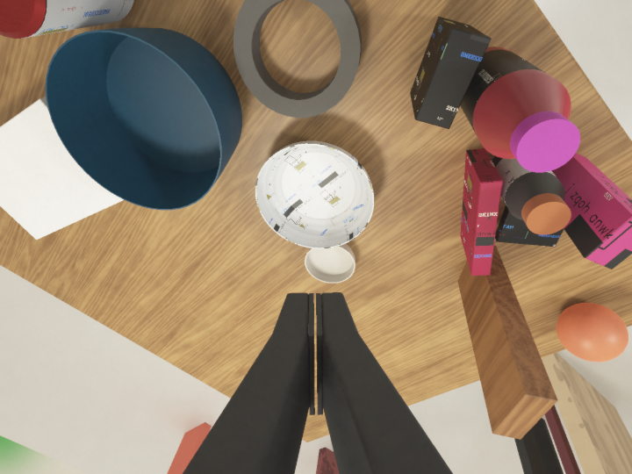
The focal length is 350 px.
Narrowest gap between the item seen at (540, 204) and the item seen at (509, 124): 4.0cm
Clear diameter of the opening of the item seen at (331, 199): 12.1cm
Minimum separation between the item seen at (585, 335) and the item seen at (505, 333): 9.7cm
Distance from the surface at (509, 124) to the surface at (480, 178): 9.4cm
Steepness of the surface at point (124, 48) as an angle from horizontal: 0 degrees
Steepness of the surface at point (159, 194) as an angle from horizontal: 86 degrees
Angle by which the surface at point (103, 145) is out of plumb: 5 degrees
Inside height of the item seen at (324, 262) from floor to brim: 1.3cm
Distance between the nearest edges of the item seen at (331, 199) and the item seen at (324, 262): 1.2cm
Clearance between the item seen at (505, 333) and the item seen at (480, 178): 1.0cm
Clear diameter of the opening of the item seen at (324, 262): 6.0cm
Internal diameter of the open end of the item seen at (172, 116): 15.4cm
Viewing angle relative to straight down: 37 degrees
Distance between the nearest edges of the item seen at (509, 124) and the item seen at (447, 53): 0.6cm
